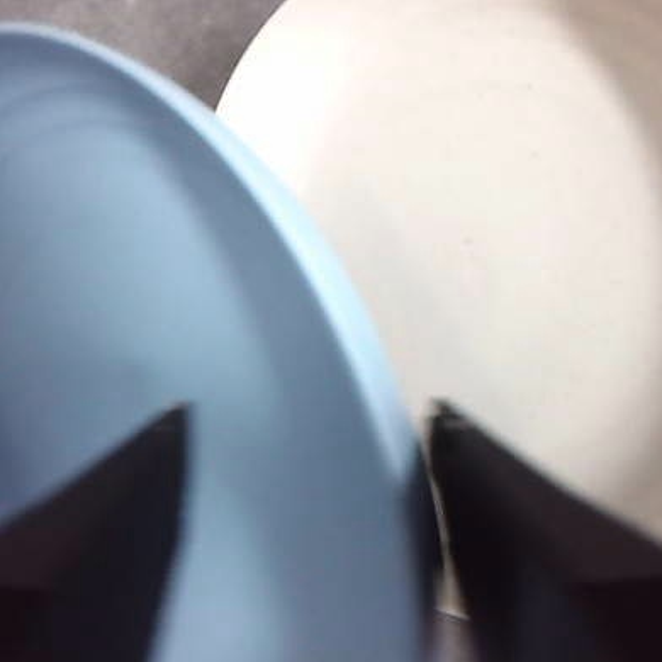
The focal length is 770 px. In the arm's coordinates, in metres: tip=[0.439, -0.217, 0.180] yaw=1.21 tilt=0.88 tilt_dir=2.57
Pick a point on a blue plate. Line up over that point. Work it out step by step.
Blue plate: at (68, 257)
Going straight down, the gripper lands at: (290, 449)
Error right in the image ≈ -0.047 m
Error up in the image ≈ 0.048 m
Image right, in the arm's axes = (cos(yaw), sin(yaw)) = (cos(1.21), sin(1.21)) = (0.353, 0.936)
Image up, in the arm's axes = (-sin(yaw), cos(yaw)) = (-0.936, 0.353)
Move = error right × image right + error up × image up = -0.047 × (0.353, 0.936) + 0.048 × (-0.936, 0.353) = (-0.062, -0.027) m
Target = tip + move = (0.439, -0.217) + (-0.062, -0.027) = (0.377, -0.244) m
Distance to move = √((-0.062)² + (-0.027)²) = 0.068 m
Lined up already (within 0.02 m)? 0.068 ≥ 0.02, so no
